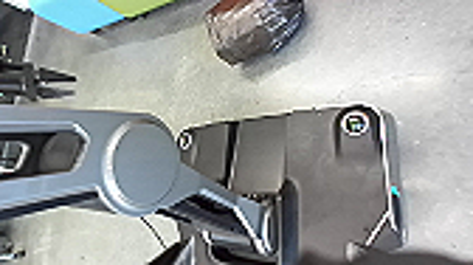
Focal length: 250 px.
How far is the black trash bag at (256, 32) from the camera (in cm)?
91.5
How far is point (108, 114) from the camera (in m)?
0.272
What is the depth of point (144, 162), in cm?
28.6
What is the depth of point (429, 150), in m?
0.718
